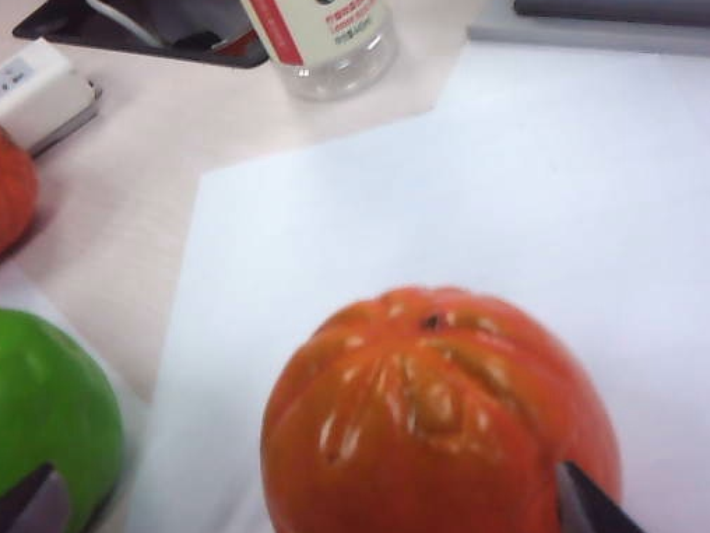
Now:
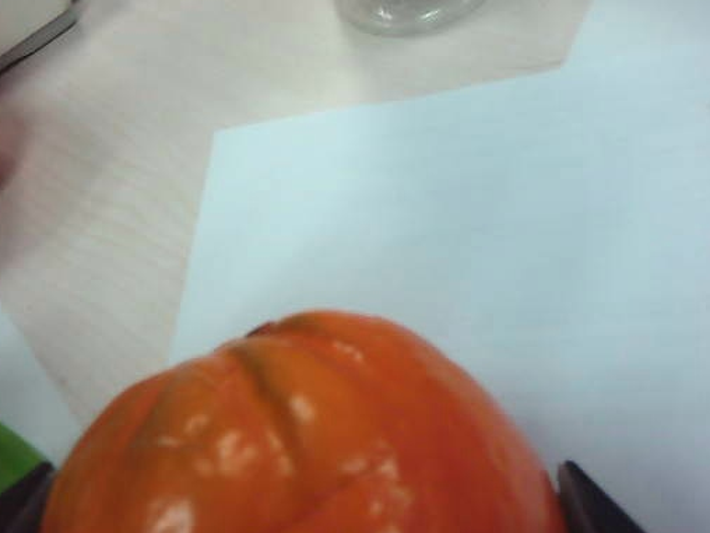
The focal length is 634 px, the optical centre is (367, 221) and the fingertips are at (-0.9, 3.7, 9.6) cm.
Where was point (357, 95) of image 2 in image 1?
[301, 142]
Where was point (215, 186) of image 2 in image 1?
[202, 209]
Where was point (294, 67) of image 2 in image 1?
[257, 128]
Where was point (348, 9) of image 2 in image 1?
[294, 87]
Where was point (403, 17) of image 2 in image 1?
[331, 89]
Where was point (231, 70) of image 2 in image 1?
[213, 134]
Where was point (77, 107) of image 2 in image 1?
[100, 168]
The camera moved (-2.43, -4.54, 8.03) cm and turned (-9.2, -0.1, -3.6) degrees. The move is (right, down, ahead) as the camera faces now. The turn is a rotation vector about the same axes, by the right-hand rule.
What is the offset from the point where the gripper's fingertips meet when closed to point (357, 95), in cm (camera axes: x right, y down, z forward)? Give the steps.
Same point in image 1: (301, 142)
Lens distortion: small
Without the rotation = (301, 142) rotated by (9.2, 0.1, 3.6) degrees = (308, 31)
Parallax in y = 31 − 95 = -64 px
Pixels from centre = 31 − 221 = -190 px
Depth = (focal length × move down − pixels from centre × move ahead) ÷ parallax = (634 × (-4.54) − (-190) × 8.03) ÷ (-64) = (-2878.36 − (-1525.7)) ÷ (-64) = -1352.66 ÷ (-64) = 21.1 cm
Right of the camera = (x − centre x) × depth ÷ focal length = (357 − 367) × 21.1 ÷ 634 = -0.3 cm
Down from the camera = (y − centre y) × depth ÷ focal length = (95 − 221) × 21.1 ÷ 634 = -4.2 cm
From the fingertips = (right, down, depth) − fingertips = (-0.3, -4.2, 21.1) − (-0.9, 3.7, 9.6) = (0.6, -7.9, 11.5) cm
Between the fingers? no
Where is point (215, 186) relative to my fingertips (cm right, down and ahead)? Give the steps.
Same point in image 1: (202, 209)
Lens distortion: small
Without the rotation = (202, 209) rotated by (9.2, 0.1, 3.6) degrees = (205, 95)
Parallax in y = 95 − 186 = -91 px
Pixels from centre = 95 − 221 = -126 px
Depth = (focal length × move down − pixels from centre × move ahead) ÷ parallax = (634 × (-4.54) − (-126) × 8.03) ÷ (-91) = (-2878.36 − (-1011.78)) ÷ (-91) = -1866.58 ÷ (-91) = 20.5 cm
Right of the camera = (x − centre x) × depth ÷ focal length = (215 − 367) × 20.5 ÷ 634 = -4.9 cm
Down from the camera = (y − centre y) × depth ÷ focal length = (186 − 221) × 20.5 ÷ 634 = -1.1 cm
From the fingertips = (right, down, depth) − fingertips = (-4.9, -1.1, 20.5) − (-0.9, 3.7, 9.6) = (-4.0, -4.8, 10.9) cm
Between the fingers? no
